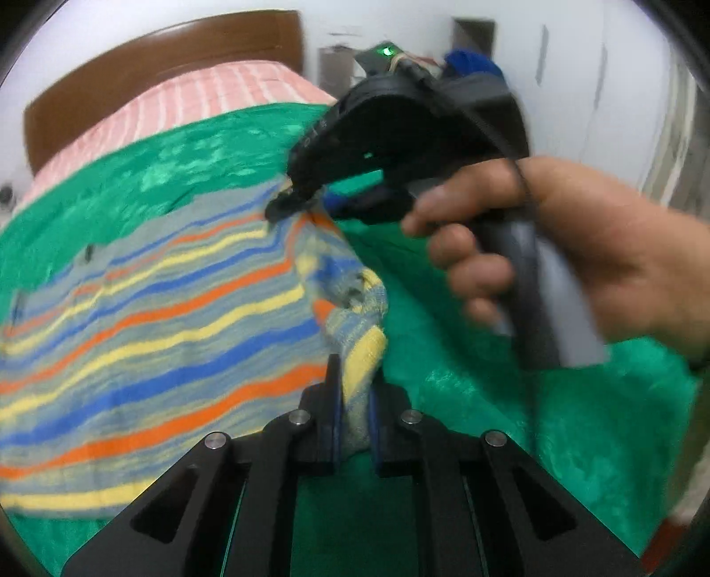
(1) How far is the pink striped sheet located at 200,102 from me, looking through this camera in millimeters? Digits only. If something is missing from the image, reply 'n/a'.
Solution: 799
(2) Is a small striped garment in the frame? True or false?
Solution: True
